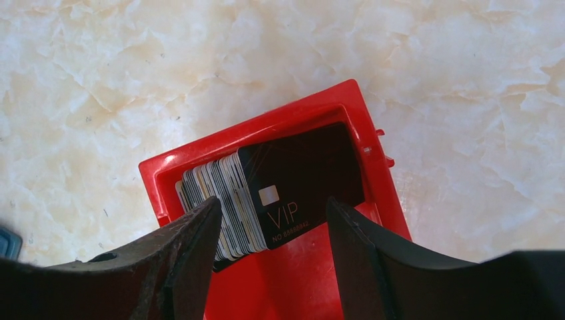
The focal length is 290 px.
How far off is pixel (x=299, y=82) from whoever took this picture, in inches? approximately 8.3in
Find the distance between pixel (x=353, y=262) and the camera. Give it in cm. approximately 10.0cm
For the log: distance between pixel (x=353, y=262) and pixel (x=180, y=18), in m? approximately 0.220m
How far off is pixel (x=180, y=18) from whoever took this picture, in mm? approximately 225mm
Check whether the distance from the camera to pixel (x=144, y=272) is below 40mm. nope
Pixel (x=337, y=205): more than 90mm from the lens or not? yep
